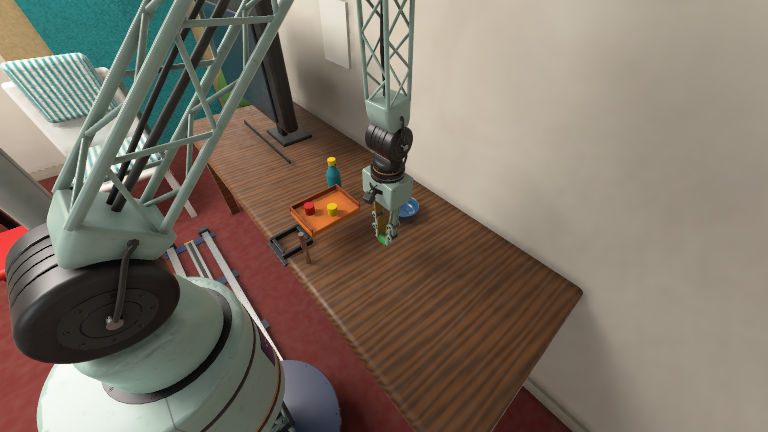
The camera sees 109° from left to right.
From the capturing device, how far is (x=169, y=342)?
0.384 meters

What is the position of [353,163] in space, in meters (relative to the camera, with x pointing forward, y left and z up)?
(1.411, 0.156, 0.268)

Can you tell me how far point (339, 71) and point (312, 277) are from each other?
40.49 inches

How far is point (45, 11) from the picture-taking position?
1938 millimetres

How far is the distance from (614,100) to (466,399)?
2.618 feet

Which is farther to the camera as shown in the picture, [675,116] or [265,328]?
[265,328]

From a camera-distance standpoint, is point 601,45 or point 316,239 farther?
point 316,239

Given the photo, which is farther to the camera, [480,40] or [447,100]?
[447,100]

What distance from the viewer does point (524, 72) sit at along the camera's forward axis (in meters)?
0.754

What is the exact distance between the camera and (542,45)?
0.695 m

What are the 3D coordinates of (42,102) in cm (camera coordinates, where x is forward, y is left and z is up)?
(159.5, 197.0, 65.5)

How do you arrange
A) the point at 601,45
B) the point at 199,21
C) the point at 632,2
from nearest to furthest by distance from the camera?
the point at 199,21 → the point at 632,2 → the point at 601,45

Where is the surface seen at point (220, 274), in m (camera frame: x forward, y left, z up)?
(1.817, 1.075, -0.385)

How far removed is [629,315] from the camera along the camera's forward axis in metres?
0.844

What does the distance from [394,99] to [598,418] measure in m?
1.492

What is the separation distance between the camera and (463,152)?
1032mm

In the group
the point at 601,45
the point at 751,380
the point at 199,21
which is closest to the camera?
the point at 199,21

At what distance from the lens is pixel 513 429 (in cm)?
127.1

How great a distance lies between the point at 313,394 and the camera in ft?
3.701

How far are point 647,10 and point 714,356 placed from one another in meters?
0.866

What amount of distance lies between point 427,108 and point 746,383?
1182 mm

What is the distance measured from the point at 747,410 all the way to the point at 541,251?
0.607 metres

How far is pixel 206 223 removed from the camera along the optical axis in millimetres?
2136
